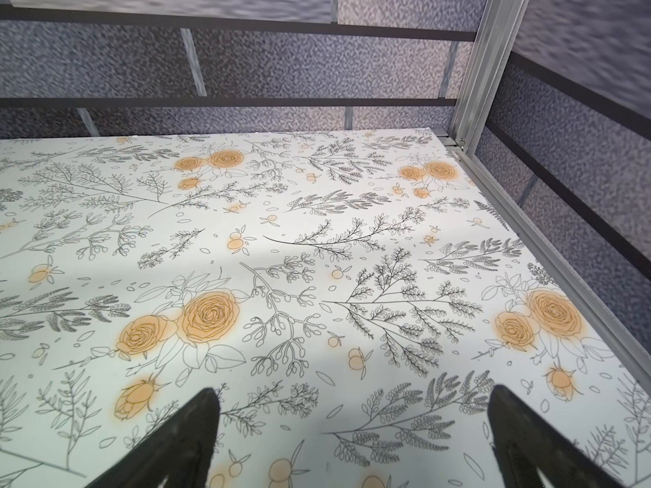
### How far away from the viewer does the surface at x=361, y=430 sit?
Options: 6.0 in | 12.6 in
6.0 in

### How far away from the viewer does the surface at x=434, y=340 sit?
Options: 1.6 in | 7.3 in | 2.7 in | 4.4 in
7.3 in

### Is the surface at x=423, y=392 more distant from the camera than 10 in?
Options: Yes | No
No

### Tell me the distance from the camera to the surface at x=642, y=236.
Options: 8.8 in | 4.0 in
8.8 in

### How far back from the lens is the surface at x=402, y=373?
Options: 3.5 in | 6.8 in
6.8 in

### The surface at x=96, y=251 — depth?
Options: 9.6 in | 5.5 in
9.6 in

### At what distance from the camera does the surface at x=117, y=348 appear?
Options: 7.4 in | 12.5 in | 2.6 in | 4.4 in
7.4 in

